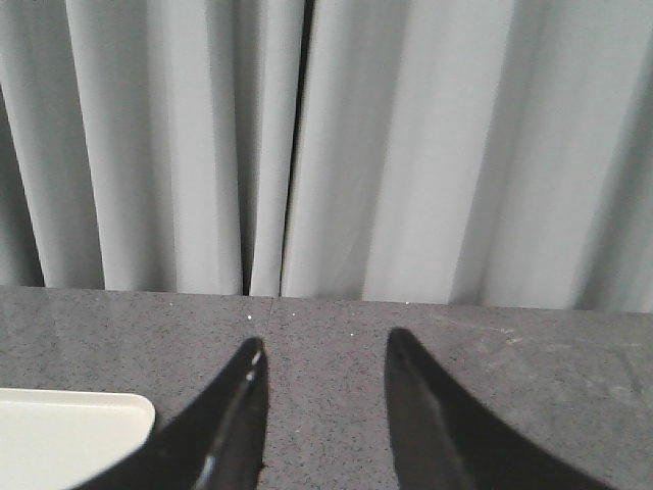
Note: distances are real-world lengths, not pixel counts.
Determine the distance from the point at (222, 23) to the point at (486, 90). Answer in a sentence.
The distance separating the point at (222, 23) and the point at (486, 90) is roughly 300 millimetres.
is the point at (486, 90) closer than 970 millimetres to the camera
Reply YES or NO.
YES
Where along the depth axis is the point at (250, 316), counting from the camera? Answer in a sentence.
The point at (250, 316) is at a depth of 646 millimetres.
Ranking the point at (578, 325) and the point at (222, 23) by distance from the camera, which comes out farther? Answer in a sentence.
Checking the point at (578, 325) against the point at (222, 23), the farther from the camera turns out to be the point at (578, 325).
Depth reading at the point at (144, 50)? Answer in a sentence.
By my estimate, the point at (144, 50) is 586 millimetres from the camera.
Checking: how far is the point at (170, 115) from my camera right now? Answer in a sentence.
The camera's distance to the point at (170, 115) comes out to 596 millimetres.
